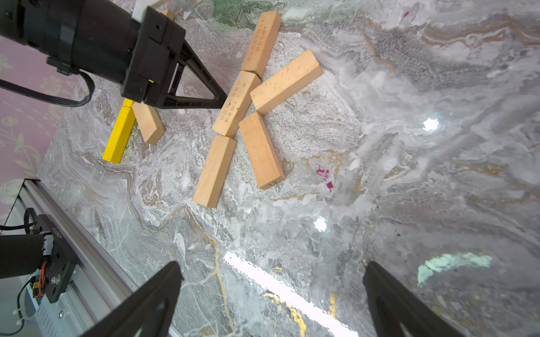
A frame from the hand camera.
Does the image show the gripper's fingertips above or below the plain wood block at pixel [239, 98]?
Below

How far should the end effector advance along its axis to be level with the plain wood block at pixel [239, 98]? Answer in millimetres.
164 millimetres

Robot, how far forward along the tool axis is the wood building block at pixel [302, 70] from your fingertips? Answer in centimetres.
15 centimetres

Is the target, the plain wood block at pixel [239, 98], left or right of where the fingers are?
Left

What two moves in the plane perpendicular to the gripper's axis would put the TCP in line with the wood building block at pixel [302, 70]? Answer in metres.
0.03 metres to the right, 0.08 metres up

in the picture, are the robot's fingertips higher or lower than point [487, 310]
Higher

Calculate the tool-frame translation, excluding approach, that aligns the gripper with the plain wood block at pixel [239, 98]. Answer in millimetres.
37 millimetres to the left, 54 millimetres up

